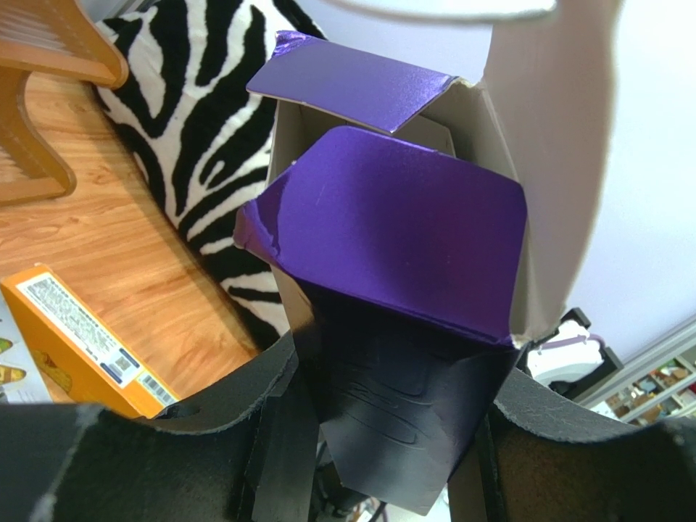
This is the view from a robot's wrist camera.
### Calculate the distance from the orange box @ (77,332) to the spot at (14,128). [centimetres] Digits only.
27.3

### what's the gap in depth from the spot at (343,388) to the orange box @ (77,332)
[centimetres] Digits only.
32.3

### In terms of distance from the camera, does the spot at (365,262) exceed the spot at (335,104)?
no

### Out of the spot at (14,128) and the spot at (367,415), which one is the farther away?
spot at (14,128)

